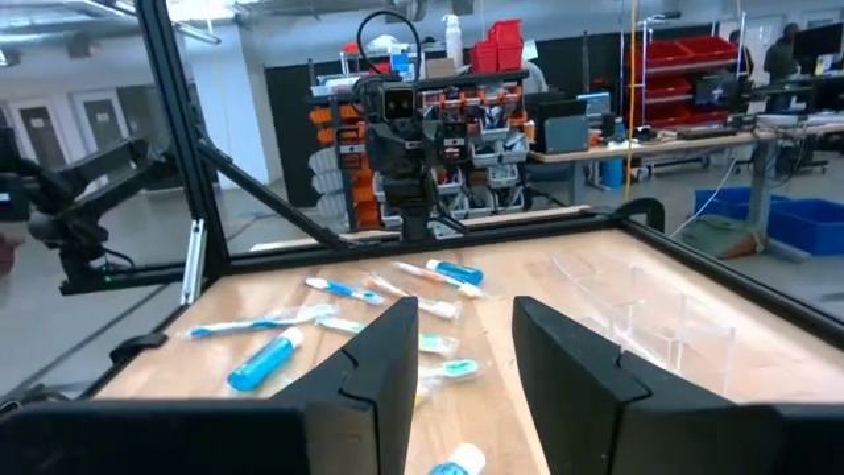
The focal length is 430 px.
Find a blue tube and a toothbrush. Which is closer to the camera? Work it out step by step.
Blue tube: at (247, 376), depth ≈ 42.0 cm
Toothbrush: at (321, 284), depth ≈ 66.0 cm
Depths: 42.0 < 66.0
Closer: blue tube
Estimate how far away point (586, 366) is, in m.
0.068
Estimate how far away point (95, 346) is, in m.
2.391
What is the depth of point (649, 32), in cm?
461.9
